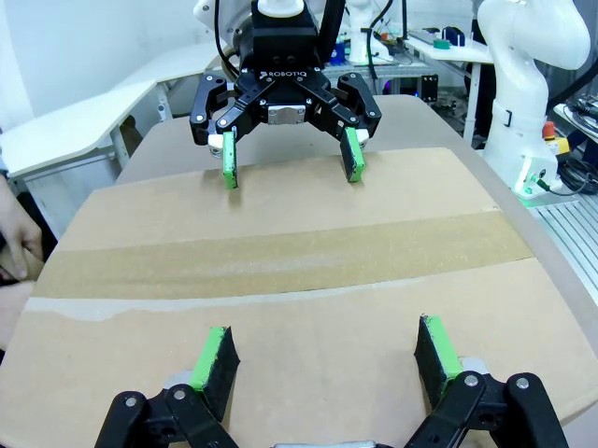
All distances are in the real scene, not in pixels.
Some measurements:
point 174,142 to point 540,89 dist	28.0 in.
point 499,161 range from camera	23.3 in.
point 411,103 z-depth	28.4 in.
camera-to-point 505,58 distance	19.9 in.
